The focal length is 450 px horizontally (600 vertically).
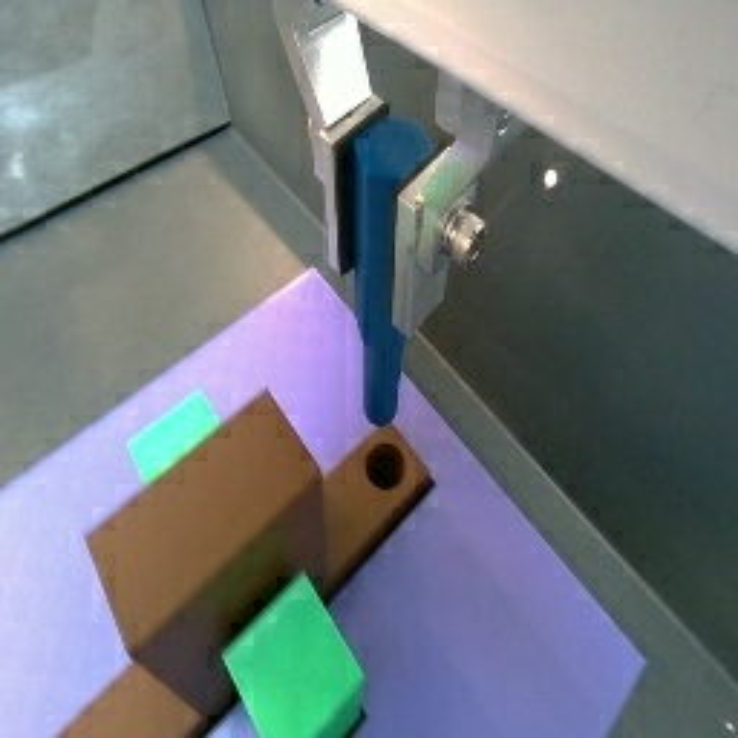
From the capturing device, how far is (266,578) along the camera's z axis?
0.466ft

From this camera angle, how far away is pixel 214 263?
0.37 m

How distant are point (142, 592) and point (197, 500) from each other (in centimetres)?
2.2

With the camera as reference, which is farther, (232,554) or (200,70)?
(200,70)

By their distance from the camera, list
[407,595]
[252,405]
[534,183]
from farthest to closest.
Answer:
1. [534,183]
2. [407,595]
3. [252,405]

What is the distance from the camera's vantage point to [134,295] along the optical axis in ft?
1.14

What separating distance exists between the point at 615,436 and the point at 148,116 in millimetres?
436

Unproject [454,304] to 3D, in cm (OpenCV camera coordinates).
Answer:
(6.4, -3.3, 31.0)

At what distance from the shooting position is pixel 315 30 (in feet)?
0.38

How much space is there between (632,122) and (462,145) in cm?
4.9

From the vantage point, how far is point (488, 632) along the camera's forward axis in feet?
0.62

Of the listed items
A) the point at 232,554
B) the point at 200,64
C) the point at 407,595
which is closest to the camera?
the point at 232,554

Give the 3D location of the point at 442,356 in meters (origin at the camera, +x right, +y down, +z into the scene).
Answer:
(0.059, -0.007, 0.326)

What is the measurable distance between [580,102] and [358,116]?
74 mm

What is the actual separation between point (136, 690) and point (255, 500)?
0.09 metres

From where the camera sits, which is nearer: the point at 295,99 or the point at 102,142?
the point at 295,99

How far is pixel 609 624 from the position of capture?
190mm

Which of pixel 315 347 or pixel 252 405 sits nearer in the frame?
pixel 252 405

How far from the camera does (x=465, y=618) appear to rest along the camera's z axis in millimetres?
191

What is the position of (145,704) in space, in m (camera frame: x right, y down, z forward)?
(-0.079, 0.093, 0.164)

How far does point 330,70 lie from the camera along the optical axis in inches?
4.75

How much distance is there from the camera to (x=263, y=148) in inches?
16.80

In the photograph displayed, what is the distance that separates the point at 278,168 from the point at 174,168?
0.330ft
